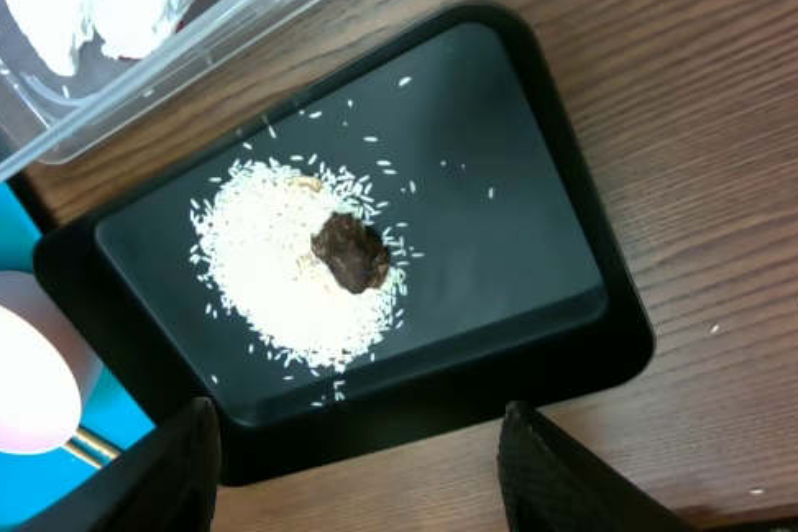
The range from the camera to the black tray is 28.8 centimeters.
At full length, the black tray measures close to 27.4 centimeters.
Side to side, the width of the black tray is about 19.1 centimeters.
